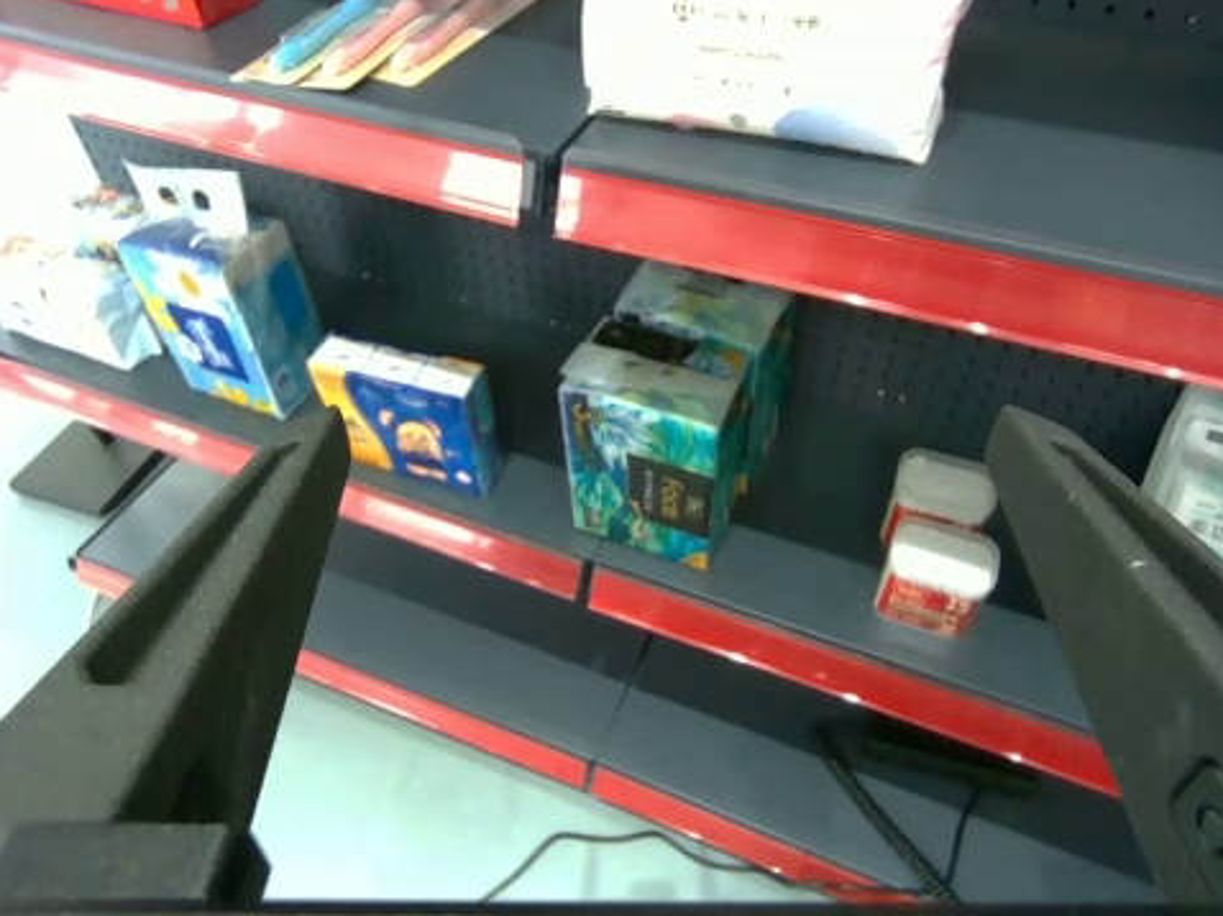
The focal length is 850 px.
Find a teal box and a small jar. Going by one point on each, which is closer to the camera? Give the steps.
Teal box: pixel (221, 285), depth ≈ 73.0 cm
Small jar: pixel (937, 582), depth ≈ 65.8 cm
Depths: 65.8 < 73.0
Closer: small jar
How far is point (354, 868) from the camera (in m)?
1.02
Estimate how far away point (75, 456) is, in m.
1.38
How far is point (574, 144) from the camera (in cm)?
46.7
